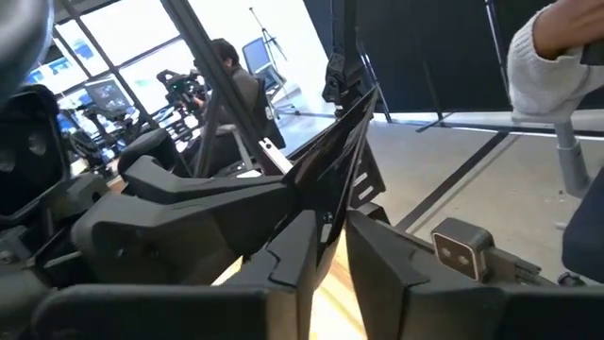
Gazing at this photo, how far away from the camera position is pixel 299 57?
3365 millimetres

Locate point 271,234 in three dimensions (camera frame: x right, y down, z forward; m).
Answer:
(-0.015, 0.028, 0.138)

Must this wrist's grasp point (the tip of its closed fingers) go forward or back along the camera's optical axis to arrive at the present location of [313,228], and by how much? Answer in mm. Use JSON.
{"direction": "back", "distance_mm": 20}

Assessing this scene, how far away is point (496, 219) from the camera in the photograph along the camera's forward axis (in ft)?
4.48

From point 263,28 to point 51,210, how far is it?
3.69 metres

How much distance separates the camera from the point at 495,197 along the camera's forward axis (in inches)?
58.08

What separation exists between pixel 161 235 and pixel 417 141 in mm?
2363

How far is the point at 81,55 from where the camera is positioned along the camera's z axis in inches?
117.18

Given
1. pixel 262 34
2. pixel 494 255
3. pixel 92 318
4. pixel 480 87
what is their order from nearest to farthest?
pixel 92 318, pixel 494 255, pixel 480 87, pixel 262 34

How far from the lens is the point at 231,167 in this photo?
2239 mm

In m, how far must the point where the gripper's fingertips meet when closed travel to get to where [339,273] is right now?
0.29

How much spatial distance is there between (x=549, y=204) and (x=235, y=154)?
72.23 inches

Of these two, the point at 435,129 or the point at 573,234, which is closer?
the point at 573,234

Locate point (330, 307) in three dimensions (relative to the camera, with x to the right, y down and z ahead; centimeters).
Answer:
(3.0, 15.0, 34.1)

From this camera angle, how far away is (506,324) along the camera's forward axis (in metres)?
0.04

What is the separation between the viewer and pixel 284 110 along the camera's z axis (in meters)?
3.71

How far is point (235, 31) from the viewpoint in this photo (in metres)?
3.34

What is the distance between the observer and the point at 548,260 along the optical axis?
110.9 centimetres

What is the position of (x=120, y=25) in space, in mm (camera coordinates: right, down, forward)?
(-1894, -1525, 3119)

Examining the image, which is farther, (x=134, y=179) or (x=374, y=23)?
(x=374, y=23)

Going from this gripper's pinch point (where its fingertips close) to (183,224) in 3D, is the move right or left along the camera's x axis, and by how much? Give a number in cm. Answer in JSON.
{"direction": "left", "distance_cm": 5.9}

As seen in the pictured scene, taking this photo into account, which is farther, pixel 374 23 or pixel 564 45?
pixel 374 23

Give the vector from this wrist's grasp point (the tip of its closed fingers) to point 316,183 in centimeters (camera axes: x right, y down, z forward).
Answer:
(-0.5, -1.4, 2.6)

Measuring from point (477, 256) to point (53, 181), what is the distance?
0.991 feet

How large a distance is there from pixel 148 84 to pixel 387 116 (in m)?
2.48

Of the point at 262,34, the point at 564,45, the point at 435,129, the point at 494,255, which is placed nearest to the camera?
the point at 494,255

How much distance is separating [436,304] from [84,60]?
12.593 feet
